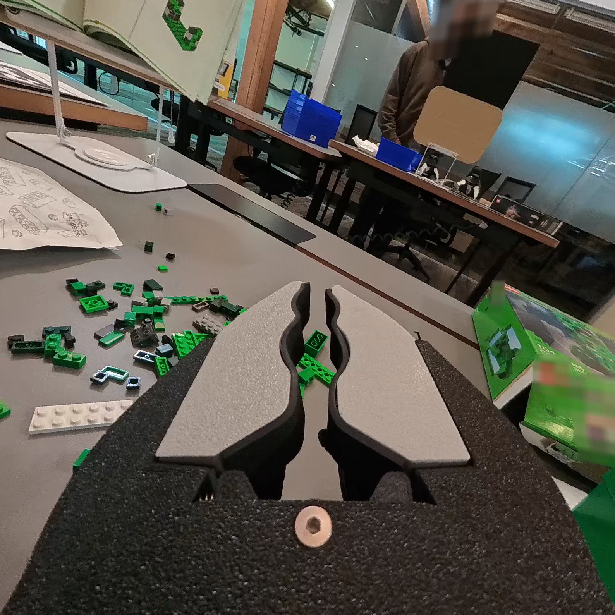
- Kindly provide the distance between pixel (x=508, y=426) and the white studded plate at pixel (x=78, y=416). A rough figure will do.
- About 9 inches.
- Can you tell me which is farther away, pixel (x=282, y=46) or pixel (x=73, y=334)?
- Pixel (x=282, y=46).
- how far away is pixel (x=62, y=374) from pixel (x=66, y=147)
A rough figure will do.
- About 20 inches.
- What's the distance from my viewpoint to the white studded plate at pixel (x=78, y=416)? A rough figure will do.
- About 7 inches.
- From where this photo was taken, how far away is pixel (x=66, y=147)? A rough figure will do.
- About 21 inches.
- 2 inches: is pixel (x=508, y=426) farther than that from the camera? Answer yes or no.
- Yes.
